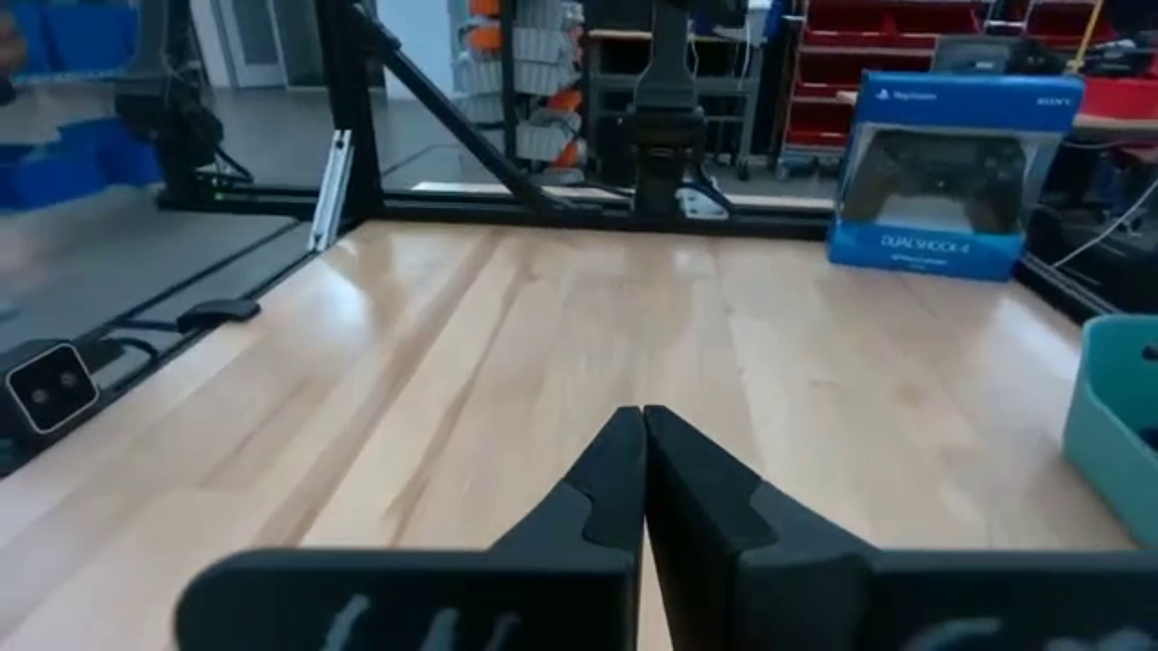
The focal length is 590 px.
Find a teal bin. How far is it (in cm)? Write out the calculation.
Pixel: (1111, 418)
Edge pixels: (1110, 317), (1110, 507)
Apparent size = 507 − 317 = 190 px
Actual size ≈ 10.4 cm
Depth = focal length × actual size / apparent size = 590 × 10.4 / 190 = 32.3 cm
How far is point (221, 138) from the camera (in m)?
0.733
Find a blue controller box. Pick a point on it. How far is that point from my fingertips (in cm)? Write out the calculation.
Where the fingertips would meet: pixel (637, 429), depth ≈ 10.9 cm
Blue controller box: pixel (959, 134), depth ≈ 52.7 cm
Ahead = object depth − fingertip depth = 52.7 − 10.9 = 41.8 cm
Right of the fingertips ≈ 33.4 cm
Down from the fingertips ≈ -19.5 cm
Straight-line distance = √(ahead² + right² + down²) = √(41.8² + 33.4² + (-19.5)²) = 56.9 cm
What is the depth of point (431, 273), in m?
0.573
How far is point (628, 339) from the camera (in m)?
0.463
